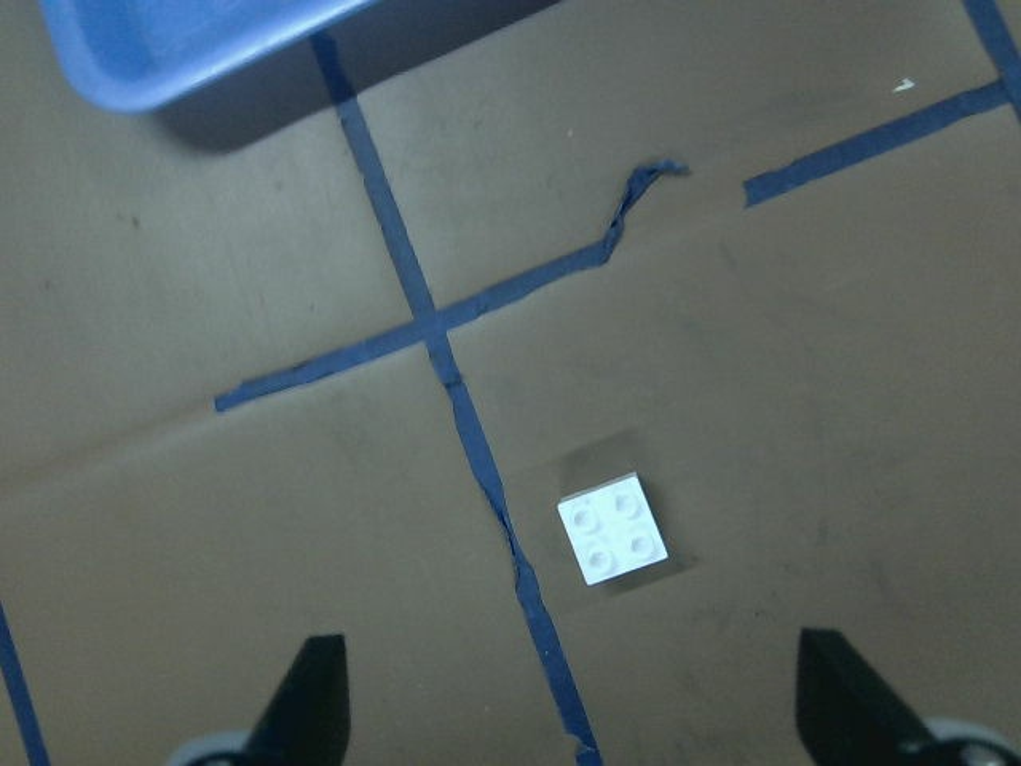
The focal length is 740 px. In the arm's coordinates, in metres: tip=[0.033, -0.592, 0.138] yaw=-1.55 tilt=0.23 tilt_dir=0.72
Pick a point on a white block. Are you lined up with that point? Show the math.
White block: pixel (608, 519)
Going straight down, the gripper lands at: (595, 560)
Error right in the picture ≈ 0.005 m
Error up in the picture ≈ 0.015 m
Picture right, in the arm's axes = (cos(yaw), sin(yaw)) = (cos(-1.55), sin(-1.55)) = (0.021, -1.000)
Picture up, in the arm's axes = (-sin(yaw), cos(yaw)) = (1.000, 0.021)
Move = error right · picture right + error up · picture up = 0.005 · (0.021, -1.000) + 0.015 · (1.000, 0.021) = (0.015, -0.005) m
Target = tip + move = (0.033, -0.592) + (0.015, -0.005) = (0.048, -0.597) m
Length of the move = √(0.015² + (-0.005)²) = 0.016 m
Lined up (within 0.02 m)? 0.016 < 0.02, so yes
